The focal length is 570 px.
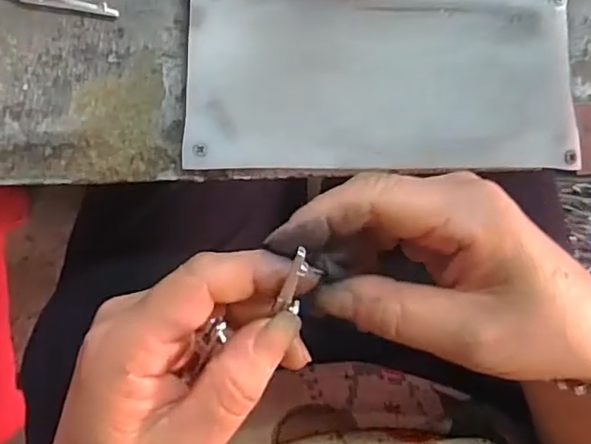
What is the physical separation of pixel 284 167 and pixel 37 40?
5.26 inches

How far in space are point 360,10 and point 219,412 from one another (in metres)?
0.19

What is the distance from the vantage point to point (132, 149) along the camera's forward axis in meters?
0.27

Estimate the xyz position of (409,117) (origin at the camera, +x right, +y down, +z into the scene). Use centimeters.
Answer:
(5.8, -5.4, 28.0)

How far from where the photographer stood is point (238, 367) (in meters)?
0.21

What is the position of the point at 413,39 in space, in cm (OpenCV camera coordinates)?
(6.0, -9.3, 27.4)

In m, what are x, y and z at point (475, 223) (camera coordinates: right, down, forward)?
(0.062, -0.001, 0.197)

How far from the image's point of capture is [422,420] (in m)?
0.35

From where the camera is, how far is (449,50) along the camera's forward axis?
0.28 metres

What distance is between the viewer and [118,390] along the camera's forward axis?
20.0cm

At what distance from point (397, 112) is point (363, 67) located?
29 millimetres

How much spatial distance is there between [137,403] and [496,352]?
124 mm

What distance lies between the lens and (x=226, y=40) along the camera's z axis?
10.31 inches

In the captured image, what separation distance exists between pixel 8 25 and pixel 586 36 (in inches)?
11.80

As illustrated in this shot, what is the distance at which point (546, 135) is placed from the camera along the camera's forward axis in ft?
0.95

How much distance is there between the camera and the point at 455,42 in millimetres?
278

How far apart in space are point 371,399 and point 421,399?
0.03 m

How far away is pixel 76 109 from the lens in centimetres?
26.6
